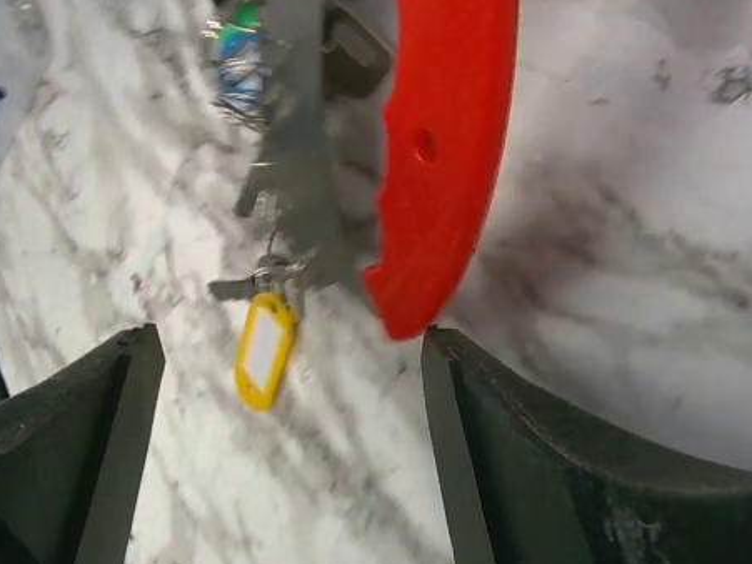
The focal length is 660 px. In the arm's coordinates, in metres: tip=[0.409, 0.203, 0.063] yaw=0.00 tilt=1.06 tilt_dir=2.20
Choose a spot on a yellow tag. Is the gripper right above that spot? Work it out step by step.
Yellow tag: at (269, 336)
Where the gripper would land: (420, 316)
Gap right in the picture ≈ -0.066 m
Gap up in the picture ≈ -0.015 m
Picture right, in the arm's axes = (cos(yaw), sin(yaw)) = (cos(0.00), sin(0.00)) = (1.000, 0.000)
Picture up, in the arm's axes = (-sin(yaw), cos(yaw)) = (0.000, 1.000)
Move = gap right * picture right + gap up * picture up = -0.066 * (1.000, 0.000) + (-0.015) * (0.000, 1.000) = (-0.066, -0.015) m
New position = tip + move = (0.409, 0.203) + (-0.066, -0.015) = (0.343, 0.188) m
Length of the move = sqrt((-0.066)^2 + (-0.015)^2) = 0.068 m
Lined up (within 0.02 m)? 0.068 >= 0.02, so no
